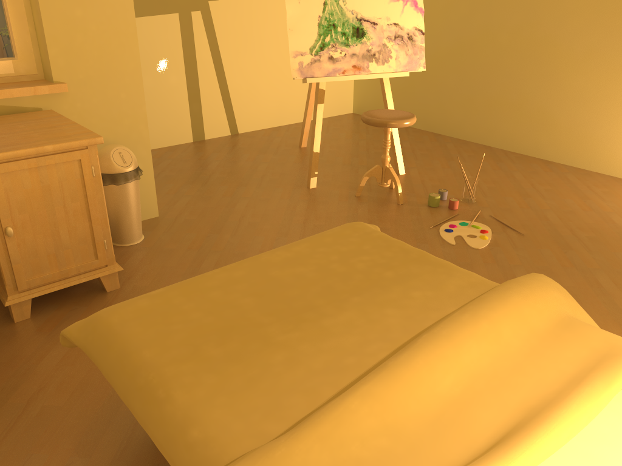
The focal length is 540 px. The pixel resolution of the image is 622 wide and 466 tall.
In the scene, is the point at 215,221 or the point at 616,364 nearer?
the point at 616,364

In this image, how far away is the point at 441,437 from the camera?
1.14m

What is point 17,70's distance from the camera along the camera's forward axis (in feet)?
8.72

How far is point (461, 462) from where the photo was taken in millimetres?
1070

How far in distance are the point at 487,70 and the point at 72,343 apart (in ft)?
13.5

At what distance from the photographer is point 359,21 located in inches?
142

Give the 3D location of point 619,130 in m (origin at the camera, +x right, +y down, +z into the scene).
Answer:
(2.26, -0.75, 3.95)

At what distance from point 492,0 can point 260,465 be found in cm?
444

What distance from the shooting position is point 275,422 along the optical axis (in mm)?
1169

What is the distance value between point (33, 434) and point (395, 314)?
1.19 meters

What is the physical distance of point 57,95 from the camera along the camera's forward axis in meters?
2.69

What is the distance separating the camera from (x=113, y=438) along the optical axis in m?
1.68

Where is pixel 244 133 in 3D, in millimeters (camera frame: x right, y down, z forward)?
(-633, -946, 5129)

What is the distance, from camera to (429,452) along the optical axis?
1104 mm

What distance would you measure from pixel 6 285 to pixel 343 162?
2719 mm

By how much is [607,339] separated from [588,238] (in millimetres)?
1795

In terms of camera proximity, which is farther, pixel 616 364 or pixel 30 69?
pixel 30 69

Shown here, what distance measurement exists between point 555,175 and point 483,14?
1523 millimetres

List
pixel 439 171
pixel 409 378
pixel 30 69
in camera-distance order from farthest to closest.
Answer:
pixel 439 171
pixel 30 69
pixel 409 378

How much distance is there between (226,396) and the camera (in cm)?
124

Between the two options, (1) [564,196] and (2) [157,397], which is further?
(1) [564,196]

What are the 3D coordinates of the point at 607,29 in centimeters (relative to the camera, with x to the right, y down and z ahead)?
(211, -145, 383)

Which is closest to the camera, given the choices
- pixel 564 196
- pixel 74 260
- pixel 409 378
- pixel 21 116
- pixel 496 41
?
pixel 409 378
